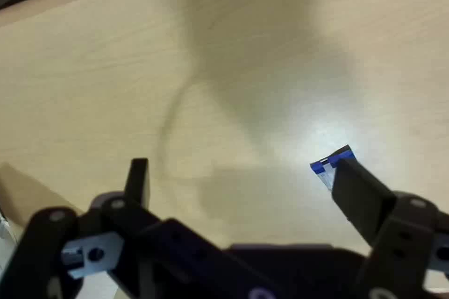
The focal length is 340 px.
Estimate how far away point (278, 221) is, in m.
0.682
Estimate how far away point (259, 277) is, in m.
0.075
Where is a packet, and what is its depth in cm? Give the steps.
Location: (324, 170)
Edge pixels: (319, 177), (351, 150)
Size in the image = sqrt((351 - 319)**2 + (177 - 150)**2) = 42 px
True size ~ 7.1 cm
Depth = focal length * true size / size in the image = 340 * 7.1 / 42 = 57.5 cm
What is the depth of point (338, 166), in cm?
16.0
